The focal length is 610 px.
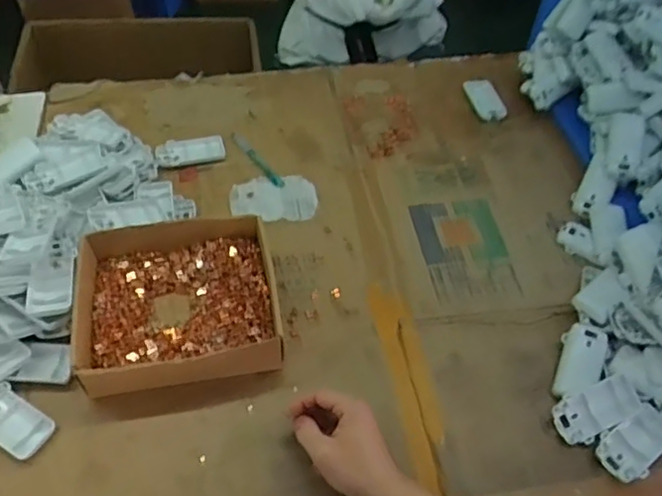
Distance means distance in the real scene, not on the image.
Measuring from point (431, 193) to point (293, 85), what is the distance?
0.295 meters

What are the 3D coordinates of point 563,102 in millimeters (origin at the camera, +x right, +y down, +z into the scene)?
(335, -210, 878)

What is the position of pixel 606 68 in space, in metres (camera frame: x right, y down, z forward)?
(0.372, -0.242, 0.821)

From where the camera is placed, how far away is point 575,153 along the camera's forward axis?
2.817 ft

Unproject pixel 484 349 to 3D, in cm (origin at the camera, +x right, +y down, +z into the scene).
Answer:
(18.0, 11.9, 71.3)

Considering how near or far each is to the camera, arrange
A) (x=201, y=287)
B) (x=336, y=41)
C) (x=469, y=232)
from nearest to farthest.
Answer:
(x=201, y=287)
(x=469, y=232)
(x=336, y=41)

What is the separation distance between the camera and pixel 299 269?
0.761 meters

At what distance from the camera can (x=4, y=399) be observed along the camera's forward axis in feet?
2.066

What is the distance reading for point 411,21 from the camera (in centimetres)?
115.9

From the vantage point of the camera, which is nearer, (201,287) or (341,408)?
(341,408)

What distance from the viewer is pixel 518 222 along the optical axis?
0.860 m

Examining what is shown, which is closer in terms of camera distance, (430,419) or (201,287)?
(430,419)

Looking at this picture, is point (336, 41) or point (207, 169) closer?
point (207, 169)

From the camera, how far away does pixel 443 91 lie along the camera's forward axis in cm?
96.8

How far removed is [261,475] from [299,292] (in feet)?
0.715

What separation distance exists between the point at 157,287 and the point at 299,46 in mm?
677

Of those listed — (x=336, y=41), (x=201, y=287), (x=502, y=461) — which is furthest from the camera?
(x=336, y=41)

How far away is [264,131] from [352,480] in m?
0.532

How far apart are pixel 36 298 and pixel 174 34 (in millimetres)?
814

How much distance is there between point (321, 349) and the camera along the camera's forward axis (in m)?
0.691

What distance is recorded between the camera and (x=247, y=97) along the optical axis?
3.130 feet

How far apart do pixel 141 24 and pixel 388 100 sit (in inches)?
25.13

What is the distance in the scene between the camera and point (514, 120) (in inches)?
36.33
